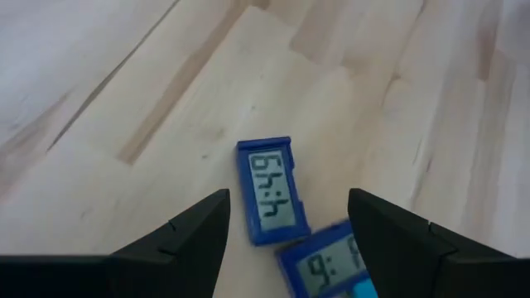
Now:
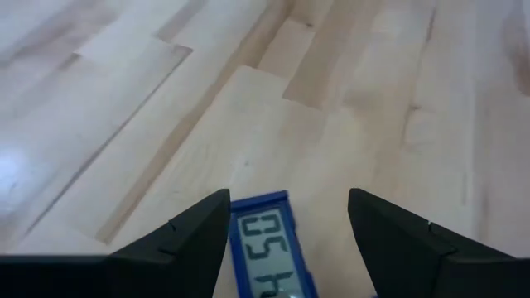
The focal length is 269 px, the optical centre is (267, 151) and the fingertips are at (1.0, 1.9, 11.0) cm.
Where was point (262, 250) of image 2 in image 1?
[266, 182]
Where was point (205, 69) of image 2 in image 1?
[215, 2]
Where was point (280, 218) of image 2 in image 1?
[281, 158]
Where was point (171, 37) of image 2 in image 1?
out of view
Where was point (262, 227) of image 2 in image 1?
[267, 164]
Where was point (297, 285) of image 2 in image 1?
[291, 211]
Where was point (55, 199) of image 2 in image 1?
[70, 122]
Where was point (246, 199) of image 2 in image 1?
[255, 140]
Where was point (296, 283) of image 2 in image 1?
[290, 209]
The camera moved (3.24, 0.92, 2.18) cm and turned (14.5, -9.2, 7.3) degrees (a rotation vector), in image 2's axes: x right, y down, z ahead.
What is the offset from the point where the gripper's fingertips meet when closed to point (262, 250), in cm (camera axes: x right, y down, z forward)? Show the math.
Same point in image 1: (266, 182)
Lens distortion: small
Corrected for the turn = (266, 182) rotated by (-14.5, 9.2, -7.3) degrees = (320, 253)
Shift in x = 320 − 262 = 58 px
Pixels from centre = 320 − 267 = 53 px
Depth = (focal length × move right − pixels from centre × move ahead) ÷ shift = (269 × 3.24 − 53 × 2.18) ÷ 58 = (871.56 − 115.54) ÷ 58 = 756.02 ÷ 58 = 13.0 cm
Right of the camera = (x − centre x) × depth ÷ focal length = (262 − 267) × 13.0 ÷ 269 = -0.2 cm
Down from the camera = (y − centre y) × depth ÷ focal length = (250 − 151) × 13.0 ÷ 269 = 4.8 cm
From the fingertips = (right, down, depth) − fingertips = (-0.2, 4.8, 13.0) − (1.0, 1.9, 11.0) = (-1.2, 2.9, 2.0) cm
Would the fingertips close on that exact spot? no
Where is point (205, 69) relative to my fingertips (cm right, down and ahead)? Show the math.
Same point in image 1: (215, 2)
Lens distortion: small
Corrected for the turn = (215, 2) rotated by (-14.5, 9.2, -7.3) degrees = (249, 88)
Shift in x = 249 − 205 = 44 px
Pixels from centre = 249 − 267 = -18 px
Depth = (focal length × move right − pixels from centre × move ahead) ÷ shift = (269 × 3.24 − (-18) × 2.18) ÷ 44 = (871.56 − (-39.24)) ÷ 44 = 910.8 ÷ 44 = 20.7 cm
Right of the camera = (x − centre x) × depth ÷ focal length = (205 − 267) × 20.7 ÷ 269 = -4.8 cm
Down from the camera = (y − centre y) × depth ÷ focal length = (69 − 151) × 20.7 ÷ 269 = -6.3 cm
From the fingertips = (right, down, depth) − fingertips = (-4.8, -6.3, 20.7) − (1.0, 1.9, 11.0) = (-5.8, -8.2, 9.7) cm
Would the fingertips close on that exact spot? no
